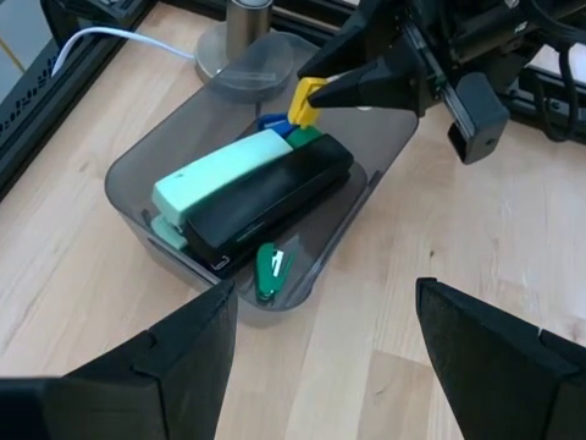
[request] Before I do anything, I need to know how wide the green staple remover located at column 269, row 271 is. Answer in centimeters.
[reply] Approx. 2.3 centimeters
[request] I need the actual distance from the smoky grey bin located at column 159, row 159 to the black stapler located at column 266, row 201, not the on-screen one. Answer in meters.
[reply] Approx. 0.074 meters
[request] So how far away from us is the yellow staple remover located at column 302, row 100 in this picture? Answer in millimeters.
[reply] Approx. 287 millimeters
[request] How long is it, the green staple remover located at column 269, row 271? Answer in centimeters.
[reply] Approx. 3.9 centimeters
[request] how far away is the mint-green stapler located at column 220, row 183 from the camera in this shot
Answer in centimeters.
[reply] Approx. 26.4 centimeters
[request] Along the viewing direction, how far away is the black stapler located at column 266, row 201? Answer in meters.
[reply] Approx. 0.264 meters
